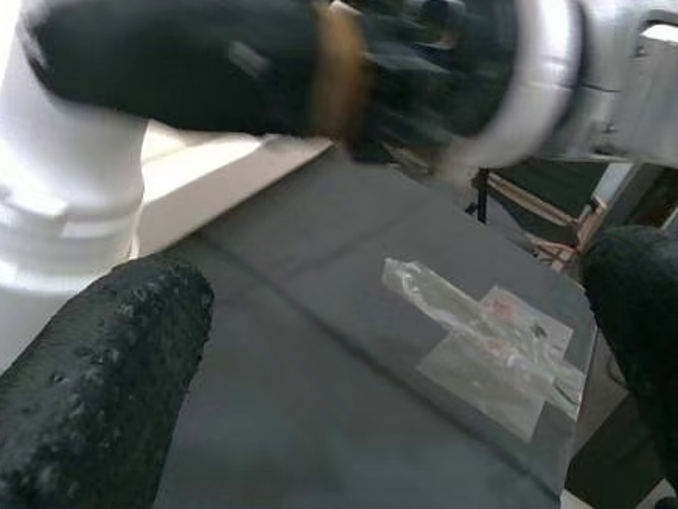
Can you tell how far the point at column 248, row 452 is from the camera?
A: 0.219 metres B: 0.133 metres C: 0.081 metres
Answer: A
For the log: distance between the point at column 559, row 313 and the point at column 531, row 319?
A: 0.018 metres B: 0.039 metres
Answer: B
What's the as-the-crow-flies distance from the point at column 431, row 500 to the point at column 364, row 383?
A: 0.059 metres B: 0.042 metres
Answer: A
which is deeper the point at column 428, row 277 or the point at column 431, row 500
A: the point at column 428, row 277 B: the point at column 431, row 500
Answer: A
Could you estimate how far the point at column 531, row 319 is from the camera?
A: 0.213 metres B: 0.405 metres
Answer: B
What is the distance between the point at column 429, row 291 and the point at column 248, row 452, measured point to point?
A: 0.187 metres B: 0.094 metres
Answer: A
The point at column 429, row 291 vs the point at column 364, row 383: is the first one nearer the camera?
A: No B: Yes
Answer: A
camera to the point at column 559, row 313 distance pls
A: 0.212 metres B: 0.885 metres C: 0.433 metres
Answer: C
